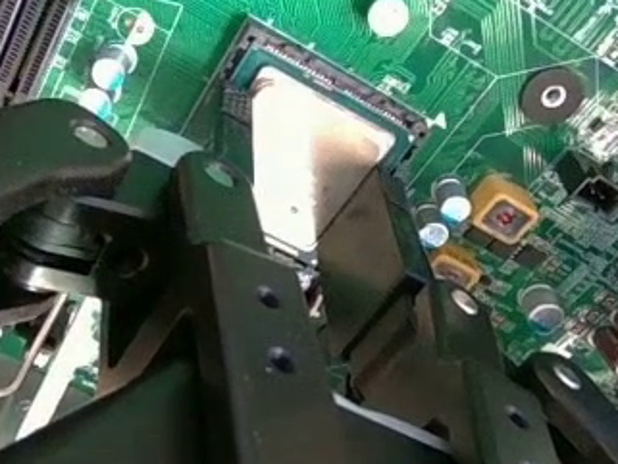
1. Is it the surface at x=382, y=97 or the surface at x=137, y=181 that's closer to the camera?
The surface at x=137, y=181 is in front.
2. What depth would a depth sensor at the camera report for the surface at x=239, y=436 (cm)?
It's 7.0 centimetres away.
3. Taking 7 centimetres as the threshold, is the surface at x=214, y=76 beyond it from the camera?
Yes.
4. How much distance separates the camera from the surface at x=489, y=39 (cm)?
Roughly 14.6 centimetres.
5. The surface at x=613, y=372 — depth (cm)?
Maybe 19.2 centimetres.
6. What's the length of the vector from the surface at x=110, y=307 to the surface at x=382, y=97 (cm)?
Around 6.9 centimetres.
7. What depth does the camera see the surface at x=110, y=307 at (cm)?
That's 10.9 centimetres.
